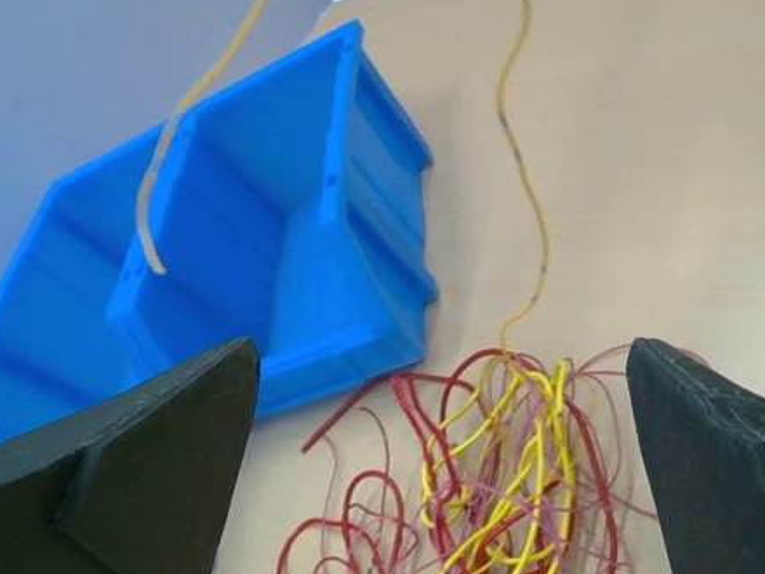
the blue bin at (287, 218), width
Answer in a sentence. The true width of the blue bin at (287, 218) is 23.8 centimetres.
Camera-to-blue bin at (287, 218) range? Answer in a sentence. The estimated depth of the blue bin at (287, 218) from the camera is 56.3 centimetres.
